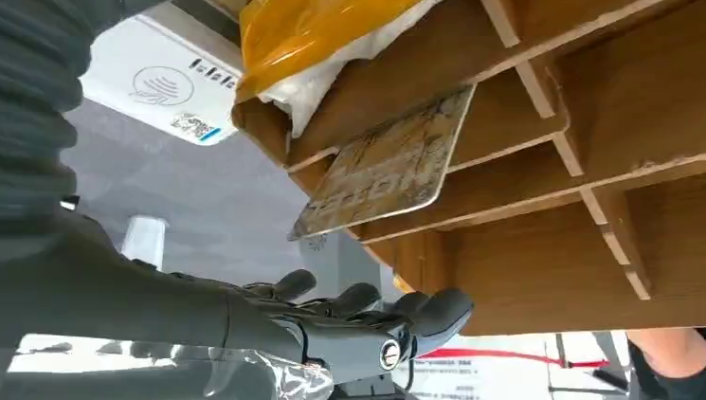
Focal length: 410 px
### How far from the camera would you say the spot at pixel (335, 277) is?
It's roughly 126.4cm from the lens.

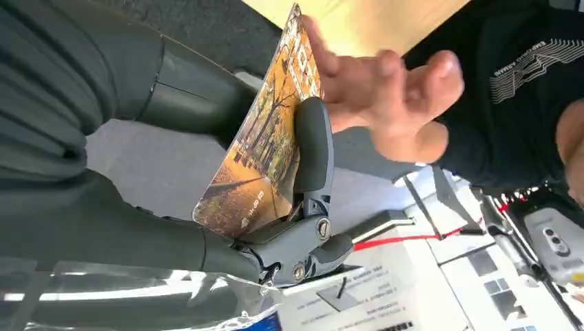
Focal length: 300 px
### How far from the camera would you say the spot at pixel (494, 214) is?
It's roughly 171.2cm from the lens.

